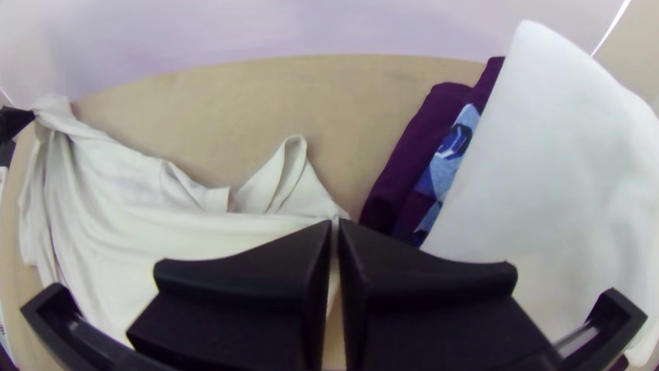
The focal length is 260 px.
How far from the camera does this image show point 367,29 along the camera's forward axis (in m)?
0.364

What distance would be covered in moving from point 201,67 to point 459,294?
1.135ft

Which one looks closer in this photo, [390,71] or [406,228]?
[406,228]

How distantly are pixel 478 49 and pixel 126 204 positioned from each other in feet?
1.984

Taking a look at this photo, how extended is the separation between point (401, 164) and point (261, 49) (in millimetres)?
357

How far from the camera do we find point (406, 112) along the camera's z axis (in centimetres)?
25.1

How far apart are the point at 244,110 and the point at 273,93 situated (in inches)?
1.46

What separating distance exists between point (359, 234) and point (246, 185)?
0.536ft

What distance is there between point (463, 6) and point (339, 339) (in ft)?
1.591

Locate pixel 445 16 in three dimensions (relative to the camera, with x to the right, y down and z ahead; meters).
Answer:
(0.196, -0.280, 0.328)

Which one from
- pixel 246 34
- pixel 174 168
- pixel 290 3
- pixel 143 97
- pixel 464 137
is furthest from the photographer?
pixel 246 34

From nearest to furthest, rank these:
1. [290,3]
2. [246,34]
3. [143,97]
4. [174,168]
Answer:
[174,168]
[143,97]
[290,3]
[246,34]

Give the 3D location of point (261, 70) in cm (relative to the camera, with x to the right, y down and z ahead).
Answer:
(-8.1, -13.3, 27.0)

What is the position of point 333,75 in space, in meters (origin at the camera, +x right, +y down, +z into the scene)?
(0.004, -0.122, 0.267)

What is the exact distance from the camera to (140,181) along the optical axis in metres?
0.202

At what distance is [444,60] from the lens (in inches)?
11.12

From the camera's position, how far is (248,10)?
314 millimetres

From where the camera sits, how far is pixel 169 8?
0.907 ft

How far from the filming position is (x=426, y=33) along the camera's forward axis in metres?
0.366

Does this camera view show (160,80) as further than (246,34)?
No

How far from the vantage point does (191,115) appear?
248 millimetres

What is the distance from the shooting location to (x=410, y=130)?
19.6 centimetres

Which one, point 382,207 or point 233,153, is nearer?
point 382,207
